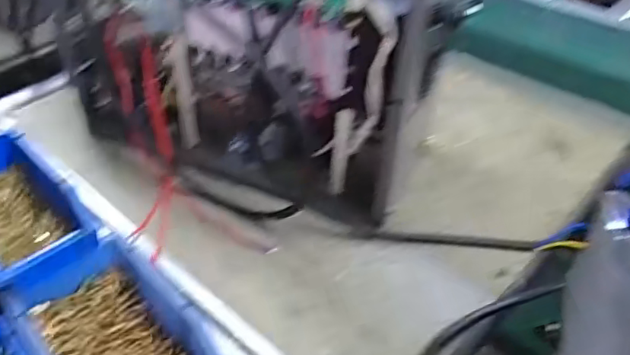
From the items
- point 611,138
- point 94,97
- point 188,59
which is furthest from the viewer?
point 611,138

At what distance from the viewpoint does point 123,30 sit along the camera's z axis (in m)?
0.690

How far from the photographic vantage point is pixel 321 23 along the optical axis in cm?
59.4

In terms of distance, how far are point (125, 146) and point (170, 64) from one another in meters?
0.146

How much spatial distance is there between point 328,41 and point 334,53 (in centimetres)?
1.4

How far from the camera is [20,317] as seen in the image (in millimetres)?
441

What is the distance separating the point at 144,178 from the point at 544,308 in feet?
1.638

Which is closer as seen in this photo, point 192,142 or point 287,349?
point 287,349

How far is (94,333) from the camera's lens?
0.489 meters

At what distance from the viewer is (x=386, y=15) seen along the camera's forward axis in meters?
0.546

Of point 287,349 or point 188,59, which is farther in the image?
point 188,59

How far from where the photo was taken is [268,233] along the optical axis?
66.2 cm

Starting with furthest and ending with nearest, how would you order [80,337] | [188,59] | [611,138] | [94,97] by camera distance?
[611,138], [94,97], [188,59], [80,337]

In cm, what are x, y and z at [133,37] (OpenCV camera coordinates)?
(-23.2, -17.9, 69.3)

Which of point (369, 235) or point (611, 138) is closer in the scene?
point (369, 235)

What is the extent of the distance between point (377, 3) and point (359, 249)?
284 mm

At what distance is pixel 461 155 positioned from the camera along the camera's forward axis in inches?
31.91

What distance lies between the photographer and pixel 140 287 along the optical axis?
51.6cm

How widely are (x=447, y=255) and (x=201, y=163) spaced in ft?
1.169

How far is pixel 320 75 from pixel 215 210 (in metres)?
0.210

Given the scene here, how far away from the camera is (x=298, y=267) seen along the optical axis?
64.7 cm

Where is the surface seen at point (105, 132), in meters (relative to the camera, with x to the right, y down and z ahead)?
(-0.304, -0.065, 0.781)

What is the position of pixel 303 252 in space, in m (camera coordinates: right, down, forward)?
(-0.014, 0.087, 0.657)
